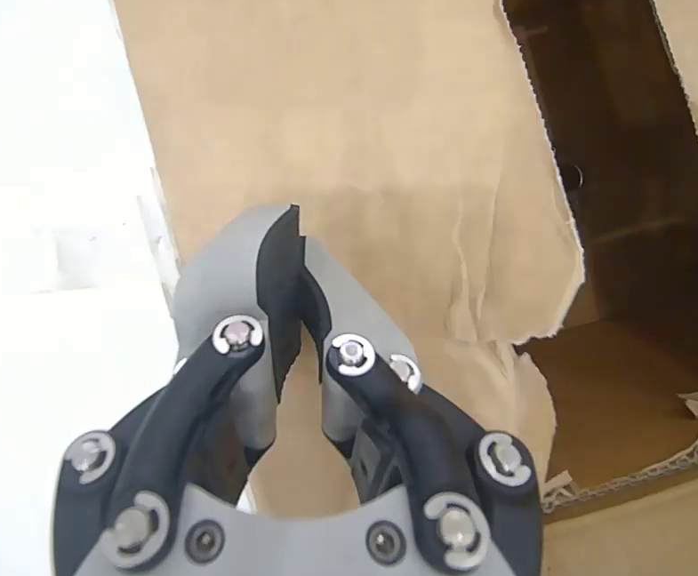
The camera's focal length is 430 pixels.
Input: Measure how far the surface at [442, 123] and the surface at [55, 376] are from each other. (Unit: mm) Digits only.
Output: 323
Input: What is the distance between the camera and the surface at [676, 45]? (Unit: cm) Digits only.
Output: 13.5
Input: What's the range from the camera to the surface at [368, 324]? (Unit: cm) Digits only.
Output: 10.1
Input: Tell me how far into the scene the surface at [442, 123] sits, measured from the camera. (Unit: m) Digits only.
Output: 0.131
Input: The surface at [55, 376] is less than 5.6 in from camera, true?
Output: no
